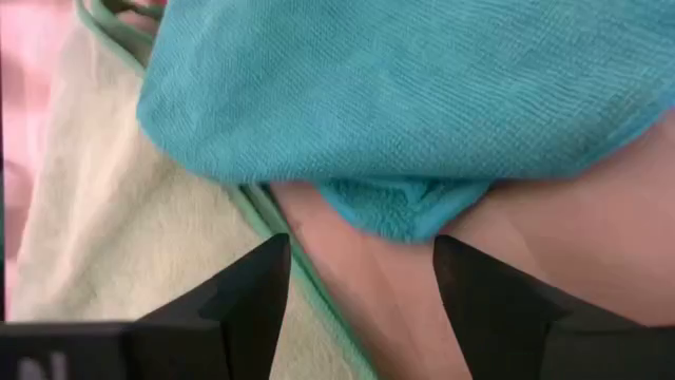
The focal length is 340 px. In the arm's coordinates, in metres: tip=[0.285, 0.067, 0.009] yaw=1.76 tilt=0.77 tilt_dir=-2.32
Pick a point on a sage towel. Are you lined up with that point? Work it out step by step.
Sage towel: pixel (116, 221)
Going straight down, the gripper lands at: (393, 248)
Gap right in the picture ≈ -0.156 m
Gap up in the picture ≈ 0.018 m
Picture right, in the arm's axes = (cos(yaw), sin(yaw)) = (cos(1.76), sin(1.76)) = (-0.188, 0.982)
Picture up, in the arm's axes = (-sin(yaw), cos(yaw)) = (-0.982, -0.188)
Move = gap right × picture right + gap up × picture up = -0.156 × (-0.188, 0.982) + 0.018 × (-0.982, -0.188) = (0.012, -0.157) m
Goal = tip + move = (0.285, 0.067) + (0.012, -0.157) = (0.297, -0.090) m
Length of the move = √(0.012² + (-0.157)²) = 0.157 m
Lined up (within 0.02 m)? 0.157 ≥ 0.02, so no
